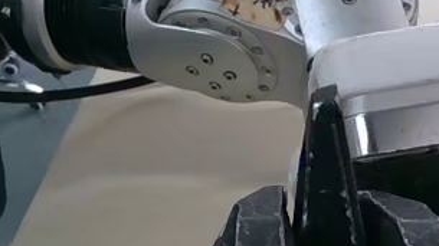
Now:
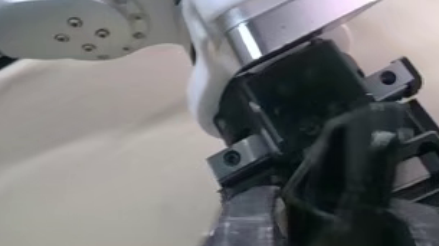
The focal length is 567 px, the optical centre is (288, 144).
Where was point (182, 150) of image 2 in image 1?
hidden
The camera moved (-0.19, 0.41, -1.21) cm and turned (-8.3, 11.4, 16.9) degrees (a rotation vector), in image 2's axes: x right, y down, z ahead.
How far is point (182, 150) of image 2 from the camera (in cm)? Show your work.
In image 1: hidden, so can't triangulate
Depth ≈ 25.6 cm
